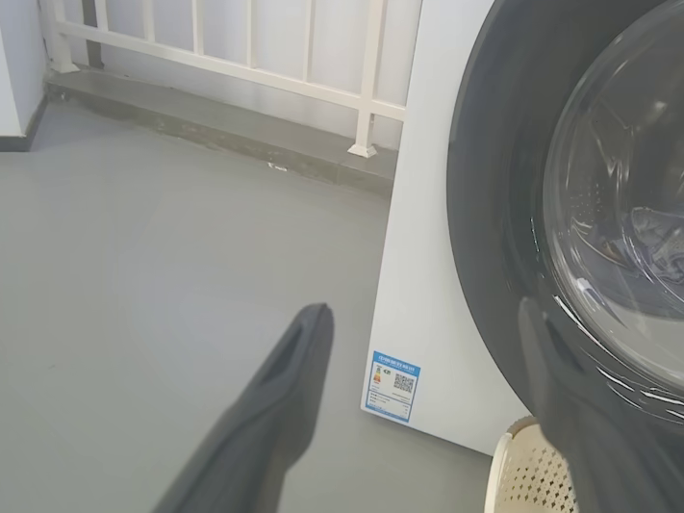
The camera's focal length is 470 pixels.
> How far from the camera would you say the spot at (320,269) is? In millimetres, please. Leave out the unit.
1030
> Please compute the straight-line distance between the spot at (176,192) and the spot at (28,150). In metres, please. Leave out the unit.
0.482
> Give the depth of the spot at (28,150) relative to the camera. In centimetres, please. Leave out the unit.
144.4
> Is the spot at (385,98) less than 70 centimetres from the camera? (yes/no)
No.
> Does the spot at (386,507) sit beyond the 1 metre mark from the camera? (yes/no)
No.
